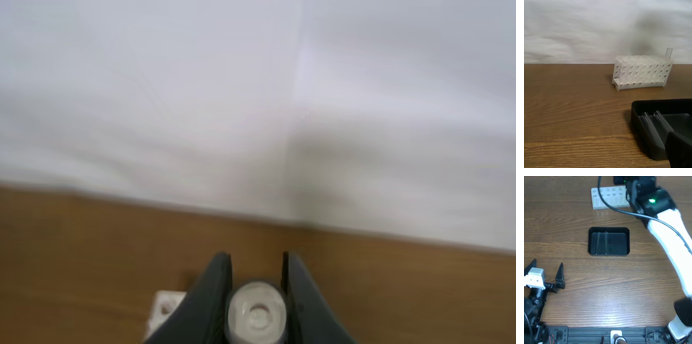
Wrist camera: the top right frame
The sideways correction needed to align the end effector with the white perforated plastic rack at pixel (643, 72) is 15.2cm right.
From the end effector fingertips to the black rectangular plastic tray at pixel (643, 129) it is 23.2cm.
